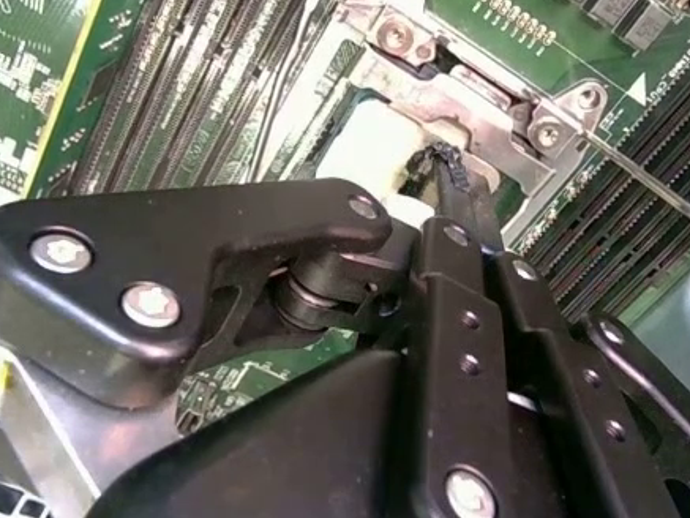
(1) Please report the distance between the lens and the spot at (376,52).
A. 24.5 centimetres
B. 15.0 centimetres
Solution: B
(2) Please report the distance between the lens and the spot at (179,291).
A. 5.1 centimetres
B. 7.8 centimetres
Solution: B
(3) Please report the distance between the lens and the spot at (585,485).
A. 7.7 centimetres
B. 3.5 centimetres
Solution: A
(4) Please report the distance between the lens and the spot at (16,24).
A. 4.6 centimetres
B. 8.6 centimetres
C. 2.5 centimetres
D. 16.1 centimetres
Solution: D
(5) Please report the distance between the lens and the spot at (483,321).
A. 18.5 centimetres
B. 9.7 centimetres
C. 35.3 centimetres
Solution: B
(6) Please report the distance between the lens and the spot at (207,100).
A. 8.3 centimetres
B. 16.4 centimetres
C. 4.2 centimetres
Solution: B
